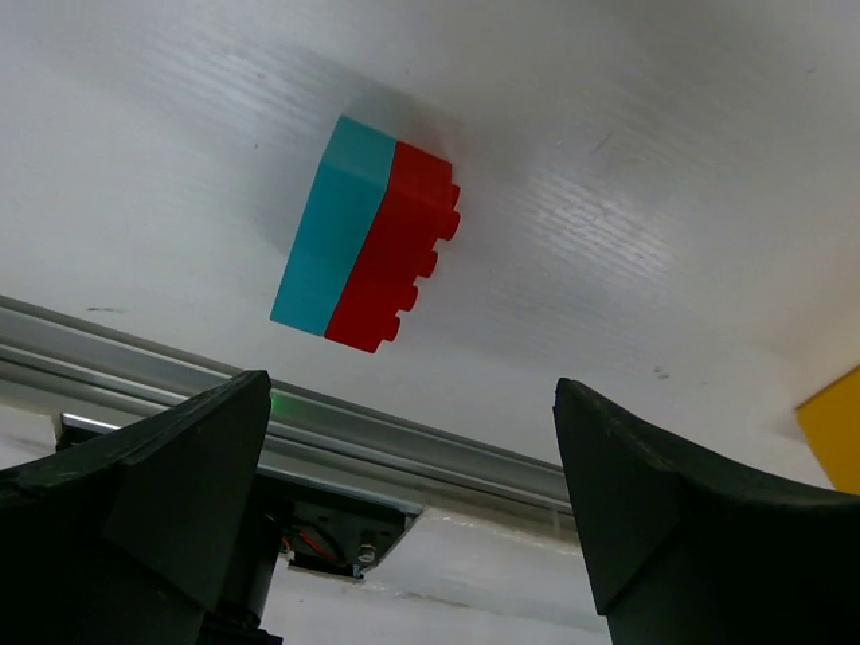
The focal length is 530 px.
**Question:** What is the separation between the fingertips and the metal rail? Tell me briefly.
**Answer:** Straight-line range from the fingertips to the metal rail: 20.5cm.

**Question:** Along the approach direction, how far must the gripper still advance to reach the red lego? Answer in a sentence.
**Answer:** Moving straight along its axis, the tool tip reaches the level of the red lego after 3.8cm.

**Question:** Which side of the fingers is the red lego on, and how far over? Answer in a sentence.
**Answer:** Taken left-right from the claw, the red lego is located 0.2cm to the right.

